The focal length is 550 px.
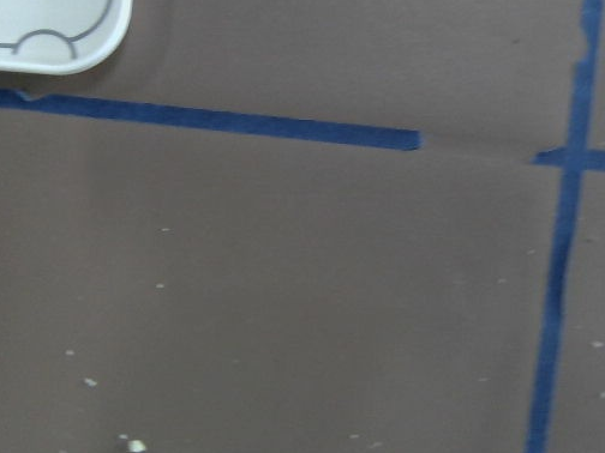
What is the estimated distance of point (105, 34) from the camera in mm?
273

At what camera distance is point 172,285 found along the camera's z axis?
274 mm

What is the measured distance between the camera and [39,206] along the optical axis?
278 mm

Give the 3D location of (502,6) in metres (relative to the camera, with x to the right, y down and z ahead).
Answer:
(0.096, -0.106, 0.266)

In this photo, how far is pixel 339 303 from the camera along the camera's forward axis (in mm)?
270

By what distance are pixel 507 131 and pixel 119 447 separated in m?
0.244

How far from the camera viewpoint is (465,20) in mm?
266

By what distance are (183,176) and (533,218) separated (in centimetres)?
17.1

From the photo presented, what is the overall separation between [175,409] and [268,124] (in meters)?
0.147

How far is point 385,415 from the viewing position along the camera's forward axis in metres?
0.268

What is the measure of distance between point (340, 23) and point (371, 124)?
0.052 m

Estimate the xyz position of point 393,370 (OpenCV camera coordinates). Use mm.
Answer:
(44, 70, 268)

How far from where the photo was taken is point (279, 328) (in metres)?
0.271

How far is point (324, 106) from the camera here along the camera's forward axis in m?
0.270

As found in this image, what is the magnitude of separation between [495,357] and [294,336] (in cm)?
9.6

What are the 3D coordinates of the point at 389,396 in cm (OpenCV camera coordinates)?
(4.2, 8.2, 26.8)

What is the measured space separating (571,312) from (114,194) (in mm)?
228

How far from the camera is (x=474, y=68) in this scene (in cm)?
26.6
